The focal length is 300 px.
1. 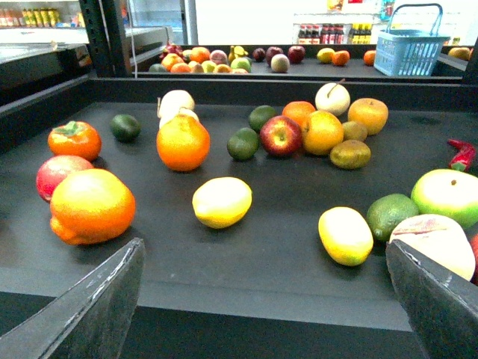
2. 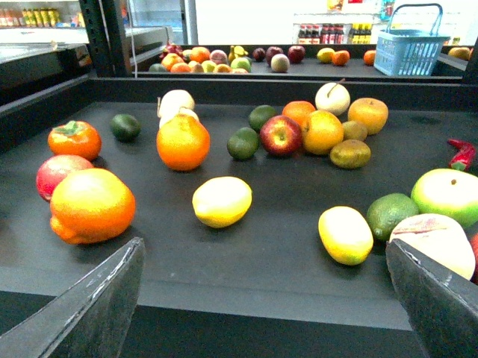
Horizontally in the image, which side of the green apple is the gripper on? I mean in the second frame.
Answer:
left
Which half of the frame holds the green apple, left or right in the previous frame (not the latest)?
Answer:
right
